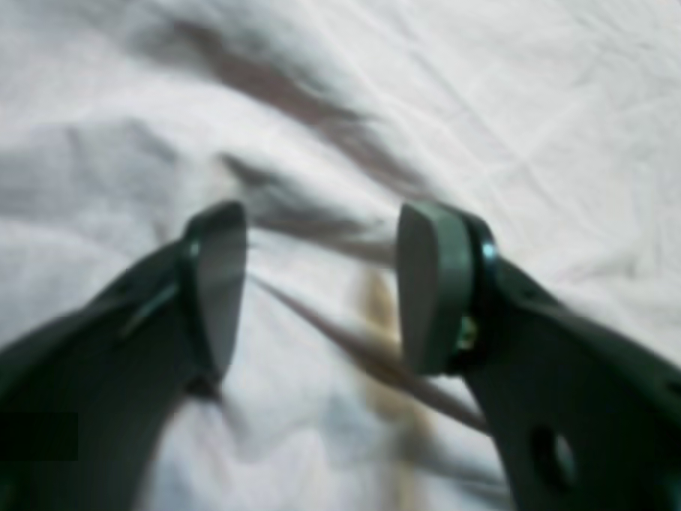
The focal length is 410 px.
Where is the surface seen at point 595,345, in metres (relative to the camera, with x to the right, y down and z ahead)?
(0.039, 0.014, 0.064)

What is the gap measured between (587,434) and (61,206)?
0.395ft

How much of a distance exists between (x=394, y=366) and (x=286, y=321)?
38mm

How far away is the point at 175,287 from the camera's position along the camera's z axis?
8.2 cm

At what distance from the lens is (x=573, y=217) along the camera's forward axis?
0.616 ft

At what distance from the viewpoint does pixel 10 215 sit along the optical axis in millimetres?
94

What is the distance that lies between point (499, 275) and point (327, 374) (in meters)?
0.062

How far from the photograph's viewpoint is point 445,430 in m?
0.135

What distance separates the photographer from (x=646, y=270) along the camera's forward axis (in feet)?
0.665

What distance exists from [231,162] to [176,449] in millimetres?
79

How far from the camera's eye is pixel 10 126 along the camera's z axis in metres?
0.096

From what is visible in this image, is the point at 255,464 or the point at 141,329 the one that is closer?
the point at 141,329

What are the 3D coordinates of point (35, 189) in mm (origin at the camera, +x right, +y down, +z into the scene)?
(-75, -16, 97)

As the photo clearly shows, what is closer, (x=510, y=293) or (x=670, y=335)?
(x=510, y=293)

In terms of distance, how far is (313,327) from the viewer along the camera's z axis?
12.5 centimetres

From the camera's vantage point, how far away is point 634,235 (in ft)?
0.673
